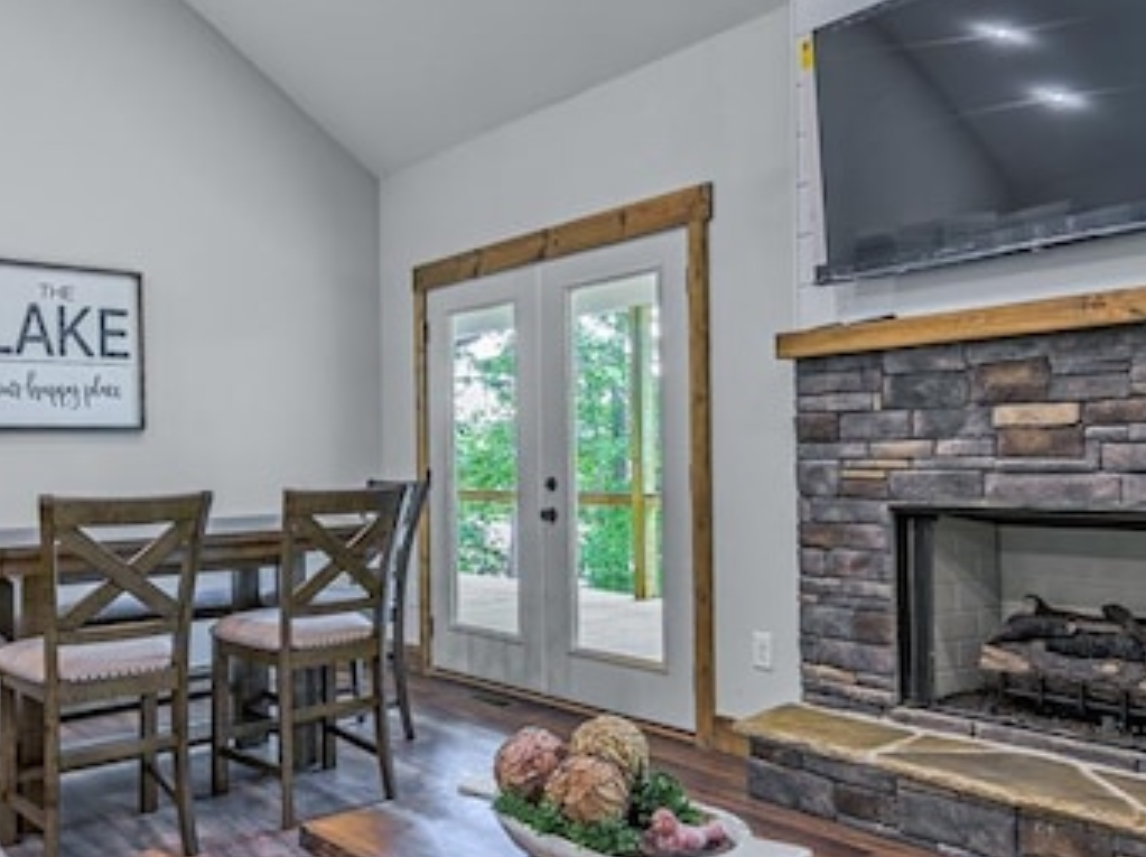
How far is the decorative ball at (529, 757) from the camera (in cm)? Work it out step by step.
Edge pixels: (546, 728), (505, 794)
Physical span ≈ 12.2 cm
Span in the image = √((546 − 505)² + (794 − 728)²) = 78 px
Focal length ≈ 1070 px
Depth = focal length × physical span ÷ span in the image = 1070 × 12.2 ÷ 78 = 167.4 cm
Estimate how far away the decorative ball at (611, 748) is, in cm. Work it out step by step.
Edge pixels: (572, 731), (650, 767)
Physical span ≈ 13.4 cm
Span in the image = √((650 − 572)² + (767 − 731)²) = 86 px
Depth = focal length × physical span ÷ span in the image = 1070 × 13.4 ÷ 86 = 166.7 cm
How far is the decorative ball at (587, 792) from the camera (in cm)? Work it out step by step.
Edge pixels: (543, 788), (630, 788)
Physical span ≈ 12.8 cm
Span in the image = 630 − 543 = 87 px
Depth = focal length × physical span ÷ span in the image = 1070 × 12.8 ÷ 87 = 157.4 cm
